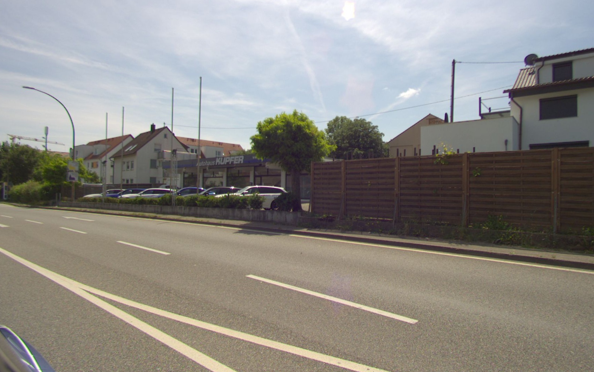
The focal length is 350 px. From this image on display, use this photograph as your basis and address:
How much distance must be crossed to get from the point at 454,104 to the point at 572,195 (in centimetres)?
2114

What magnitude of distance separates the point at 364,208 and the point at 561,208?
493 cm

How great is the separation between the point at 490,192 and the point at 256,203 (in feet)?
29.5

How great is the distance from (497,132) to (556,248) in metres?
13.2

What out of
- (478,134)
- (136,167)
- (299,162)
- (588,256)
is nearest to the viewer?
(588,256)

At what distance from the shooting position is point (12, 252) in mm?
8778

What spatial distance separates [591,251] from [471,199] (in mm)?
2555

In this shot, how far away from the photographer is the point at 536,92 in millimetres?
18899

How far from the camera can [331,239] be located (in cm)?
975

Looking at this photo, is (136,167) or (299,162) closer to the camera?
(299,162)

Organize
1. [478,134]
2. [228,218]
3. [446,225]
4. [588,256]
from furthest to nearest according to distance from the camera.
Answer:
[478,134]
[228,218]
[446,225]
[588,256]

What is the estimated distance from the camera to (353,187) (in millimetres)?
10960

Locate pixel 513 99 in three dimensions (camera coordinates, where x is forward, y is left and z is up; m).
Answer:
(19.90, -12.57, 4.90)

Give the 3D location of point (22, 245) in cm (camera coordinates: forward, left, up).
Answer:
(998, 759, -159)

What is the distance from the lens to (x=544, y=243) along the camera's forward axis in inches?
291

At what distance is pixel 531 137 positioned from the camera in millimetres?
19561

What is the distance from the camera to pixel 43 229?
13973 millimetres

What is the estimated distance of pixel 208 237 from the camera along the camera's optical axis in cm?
1078

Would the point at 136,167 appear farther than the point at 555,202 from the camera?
Yes

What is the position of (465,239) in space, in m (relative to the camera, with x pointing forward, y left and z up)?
(8.43, -4.11, -1.28)

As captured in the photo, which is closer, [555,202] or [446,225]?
[555,202]

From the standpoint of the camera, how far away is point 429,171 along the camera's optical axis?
934cm

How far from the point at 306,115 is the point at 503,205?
825cm
